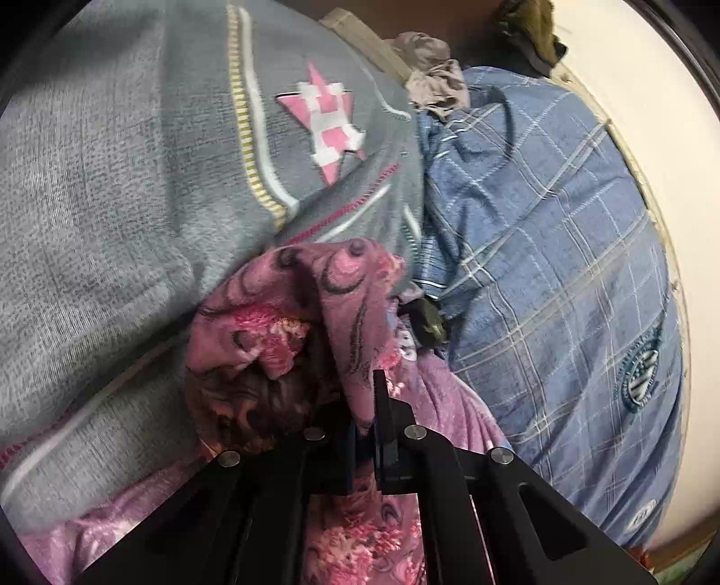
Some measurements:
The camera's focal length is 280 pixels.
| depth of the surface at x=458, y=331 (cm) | 33.9 |
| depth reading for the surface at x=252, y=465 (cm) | 6.5 |
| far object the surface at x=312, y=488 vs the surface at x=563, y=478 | surface at x=563, y=478 |
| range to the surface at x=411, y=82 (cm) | 29.6 |
